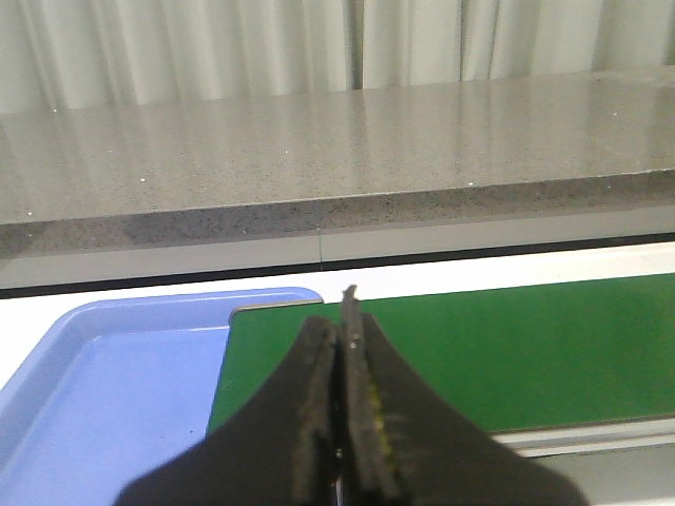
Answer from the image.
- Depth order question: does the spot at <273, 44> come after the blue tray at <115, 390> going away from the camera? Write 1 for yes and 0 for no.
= 1
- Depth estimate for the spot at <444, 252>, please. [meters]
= 0.627
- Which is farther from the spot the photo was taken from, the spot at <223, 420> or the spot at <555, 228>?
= spot at <555, 228>
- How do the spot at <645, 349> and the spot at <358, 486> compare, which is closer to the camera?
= spot at <358, 486>
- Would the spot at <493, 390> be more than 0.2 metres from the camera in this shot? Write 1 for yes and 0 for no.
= 1
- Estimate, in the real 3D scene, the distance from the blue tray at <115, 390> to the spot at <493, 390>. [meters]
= 0.312
